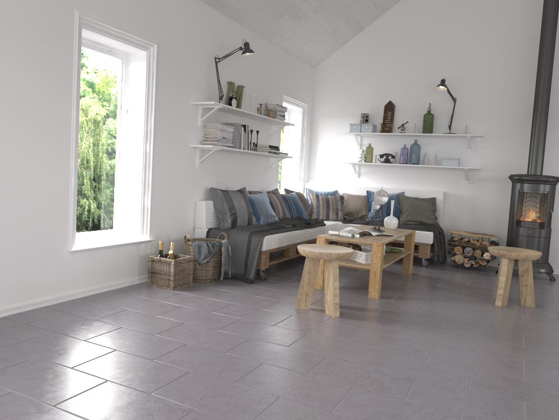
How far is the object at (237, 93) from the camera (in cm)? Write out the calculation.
Opposite edges: (239, 84), (236, 107)
Actual size ≈ 24.8 cm
Size in the image = √((239 - 236)² + (107 - 84)²) = 23 px
Focal length ≈ 480 px
Distance = focal length × actual size / size in the image = 480 × 24.8 / 23 = 517.6 cm
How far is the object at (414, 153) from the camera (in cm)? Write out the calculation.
Opposite edges: (415, 139), (414, 164)
Actual size ≈ 33.5 cm
Size in the image = √((415 - 414)² + (164 - 139)²) = 25 px
Distance = focal length × actual size / size in the image = 480 × 33.5 / 25 = 643.2 cm
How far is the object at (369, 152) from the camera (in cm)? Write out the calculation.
Opposite edges: (370, 143), (368, 162)
Actual size ≈ 27.2 cm
Size in the image = √((370 - 368)² + (162 - 143)²) = 19 px
Distance = focal length × actual size / size in the image = 480 × 27.2 / 19 = 687.2 cm
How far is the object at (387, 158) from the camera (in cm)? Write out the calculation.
Opposite edges: (376, 158), (395, 158)
Actual size ≈ 25.6 cm
Size in the image = 395 - 376 = 19 px
Distance = focal length × actual size / size in the image = 480 × 25.6 / 19 = 646.7 cm
